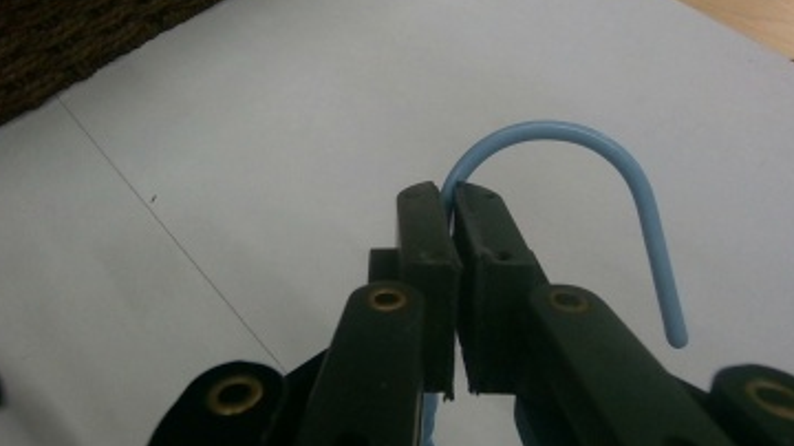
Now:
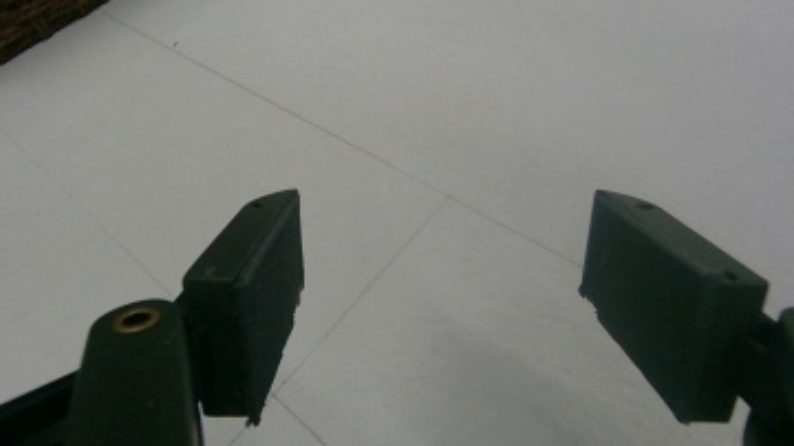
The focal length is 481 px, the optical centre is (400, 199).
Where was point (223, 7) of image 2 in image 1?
[219, 144]
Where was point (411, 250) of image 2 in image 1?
out of view
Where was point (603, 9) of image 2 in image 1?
[677, 287]
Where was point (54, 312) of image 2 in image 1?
out of view
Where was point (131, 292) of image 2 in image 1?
out of view
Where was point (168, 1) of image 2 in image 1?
[150, 109]
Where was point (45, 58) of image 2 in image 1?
out of view
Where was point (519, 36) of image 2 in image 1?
hidden
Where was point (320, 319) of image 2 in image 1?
out of view
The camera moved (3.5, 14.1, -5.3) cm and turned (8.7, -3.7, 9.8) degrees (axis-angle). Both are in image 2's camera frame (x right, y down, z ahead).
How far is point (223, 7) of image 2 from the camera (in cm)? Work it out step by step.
Same point in image 1: (219, 144)
Lens distortion: small
Corrected for the turn = (219, 144) rotated by (-8.7, 3.7, -9.8) degrees = (253, 246)
Parallax in y = 246 − 7 = 239 px
Pixels from centre = 246 − 199 = 47 px
Depth = (focal length × move down − pixels from centre × move ahead) / parallax = (481 × 14.1 − 47 × (-5.3)) / 239 = (6782.1 − (-249.1)) / 239 = 7031.2 / 239 = 29.4 cm
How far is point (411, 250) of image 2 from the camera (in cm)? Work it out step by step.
Same point in image 1: out of view, so can't triangulate
Estimated depth ≈ 17.3 cm
